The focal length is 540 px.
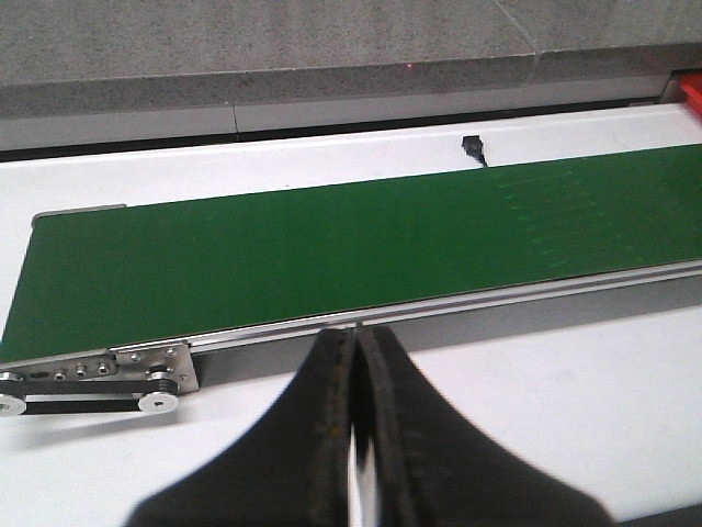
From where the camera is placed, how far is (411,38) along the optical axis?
0.670 m

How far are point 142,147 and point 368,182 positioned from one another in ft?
1.015

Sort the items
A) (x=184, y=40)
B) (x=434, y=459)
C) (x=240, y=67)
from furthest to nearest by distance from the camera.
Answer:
(x=184, y=40)
(x=240, y=67)
(x=434, y=459)

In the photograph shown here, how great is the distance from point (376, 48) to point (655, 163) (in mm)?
330

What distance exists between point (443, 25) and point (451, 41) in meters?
0.044

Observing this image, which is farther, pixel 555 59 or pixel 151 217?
pixel 555 59

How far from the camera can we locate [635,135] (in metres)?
0.705

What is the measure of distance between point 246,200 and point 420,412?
0.426 m

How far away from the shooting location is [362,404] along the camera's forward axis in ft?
0.352

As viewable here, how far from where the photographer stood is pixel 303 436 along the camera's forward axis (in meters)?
0.074

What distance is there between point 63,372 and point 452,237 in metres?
0.312

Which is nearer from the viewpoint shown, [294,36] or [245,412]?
[245,412]

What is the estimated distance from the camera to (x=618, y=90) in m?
0.733

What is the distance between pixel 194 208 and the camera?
48.0 centimetres

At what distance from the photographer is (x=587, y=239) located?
18.20 inches

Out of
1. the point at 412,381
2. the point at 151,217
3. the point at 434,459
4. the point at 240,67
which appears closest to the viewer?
the point at 434,459

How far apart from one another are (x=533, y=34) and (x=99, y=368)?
0.620 m

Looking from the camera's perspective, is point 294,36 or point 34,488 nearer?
point 34,488

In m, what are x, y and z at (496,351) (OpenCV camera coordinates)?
(0.125, 0.097, 0.466)

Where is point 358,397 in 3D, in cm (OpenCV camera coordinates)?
(0.1, 3.2, 10.9)

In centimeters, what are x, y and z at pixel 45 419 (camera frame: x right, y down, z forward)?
(-23.2, 13.7, 41.1)

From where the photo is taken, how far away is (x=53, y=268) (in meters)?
0.427

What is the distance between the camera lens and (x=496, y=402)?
43.3 centimetres
